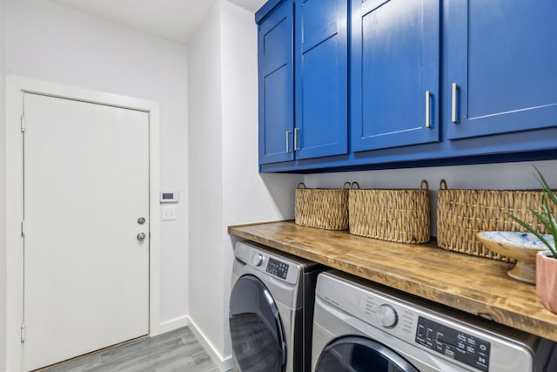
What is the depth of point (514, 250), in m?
0.721
